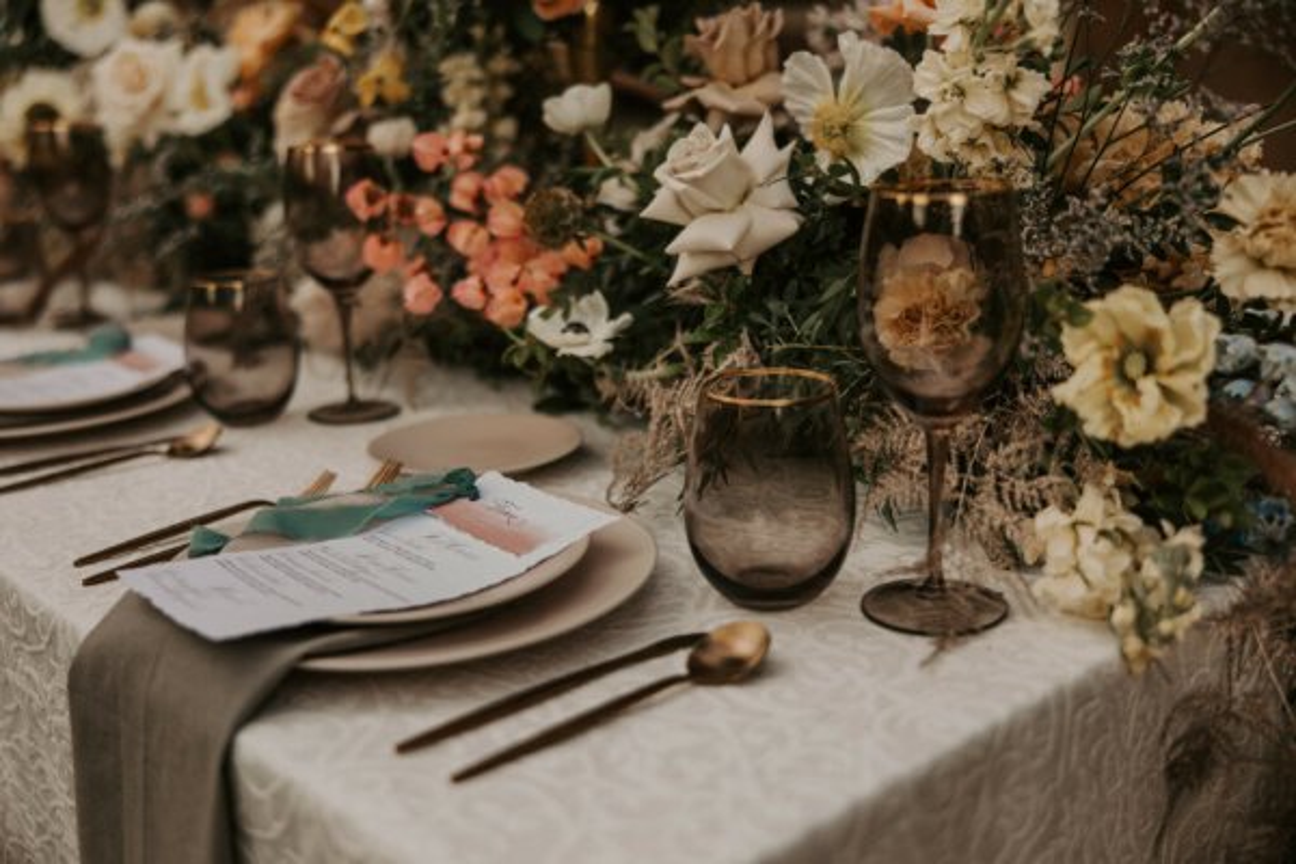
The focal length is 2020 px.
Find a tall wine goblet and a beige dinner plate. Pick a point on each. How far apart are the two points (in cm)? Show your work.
Tall wine goblet: pixel (938, 353), depth ≈ 94.6 cm
Beige dinner plate: pixel (441, 608), depth ≈ 94.0 cm
Offset in the image plane ≈ 26.1 cm
Depth offset = 94.6 − 94.0 = 0.6 cm
Straight-line distance = √(offset in the image plane² + depth offset²) = √(26.1² + 0.6²) = 26.1 cm
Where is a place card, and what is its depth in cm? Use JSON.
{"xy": [372, 564], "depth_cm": 99.7}
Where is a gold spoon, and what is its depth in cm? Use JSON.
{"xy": [703, 670], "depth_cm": 91.5}
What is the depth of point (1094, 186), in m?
1.085
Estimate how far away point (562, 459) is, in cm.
123.8
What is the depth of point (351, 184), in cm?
138.2
